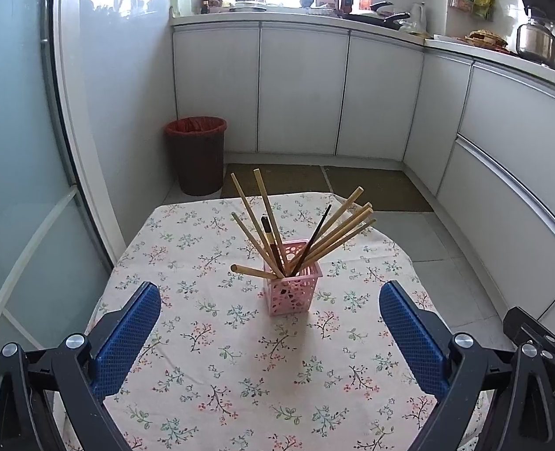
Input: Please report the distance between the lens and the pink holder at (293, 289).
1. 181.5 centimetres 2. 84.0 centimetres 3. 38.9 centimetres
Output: 3
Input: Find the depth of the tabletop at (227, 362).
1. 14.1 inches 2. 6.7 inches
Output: 1
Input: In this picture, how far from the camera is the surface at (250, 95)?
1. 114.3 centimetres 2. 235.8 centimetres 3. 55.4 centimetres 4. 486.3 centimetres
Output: 1
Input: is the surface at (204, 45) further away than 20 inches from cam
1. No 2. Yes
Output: 2
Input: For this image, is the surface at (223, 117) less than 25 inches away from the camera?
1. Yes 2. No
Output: 2
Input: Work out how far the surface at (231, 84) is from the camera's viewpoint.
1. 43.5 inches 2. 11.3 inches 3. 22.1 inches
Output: 1
